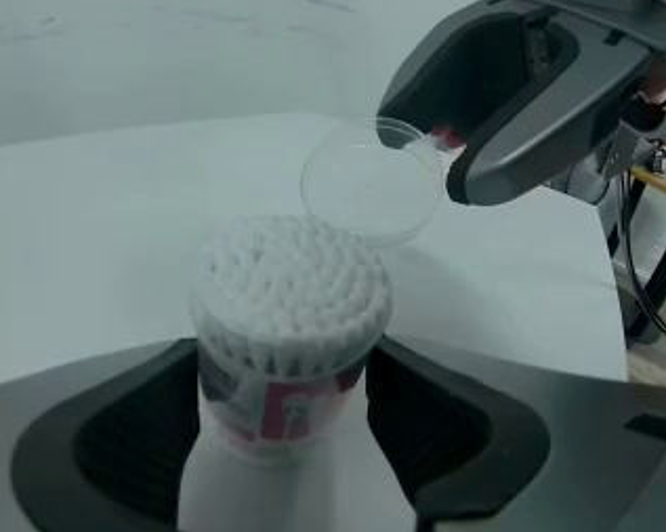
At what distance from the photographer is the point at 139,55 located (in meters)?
0.471

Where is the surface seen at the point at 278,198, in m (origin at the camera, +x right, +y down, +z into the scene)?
(-0.053, -0.065, 0.302)

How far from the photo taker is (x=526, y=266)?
277 mm

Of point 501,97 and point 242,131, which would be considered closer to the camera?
point 501,97

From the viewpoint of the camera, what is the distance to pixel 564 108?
0.088 metres

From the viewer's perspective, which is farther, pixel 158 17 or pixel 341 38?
pixel 341 38

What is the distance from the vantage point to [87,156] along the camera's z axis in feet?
0.961

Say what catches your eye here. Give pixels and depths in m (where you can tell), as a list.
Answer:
- cotton swab container [278, 369]: 0.067 m
- clear lid [370, 188]

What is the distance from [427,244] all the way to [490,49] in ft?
0.557

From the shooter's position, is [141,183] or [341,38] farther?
[341,38]

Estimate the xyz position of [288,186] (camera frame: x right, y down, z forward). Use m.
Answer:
(-0.047, -0.086, 0.334)

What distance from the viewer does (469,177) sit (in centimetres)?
9.9

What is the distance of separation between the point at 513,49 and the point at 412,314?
0.159m

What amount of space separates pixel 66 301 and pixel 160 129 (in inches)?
14.73

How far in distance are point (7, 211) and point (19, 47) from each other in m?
0.426

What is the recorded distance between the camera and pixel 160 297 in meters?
0.173

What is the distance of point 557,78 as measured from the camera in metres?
0.092

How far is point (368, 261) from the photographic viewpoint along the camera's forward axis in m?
0.086
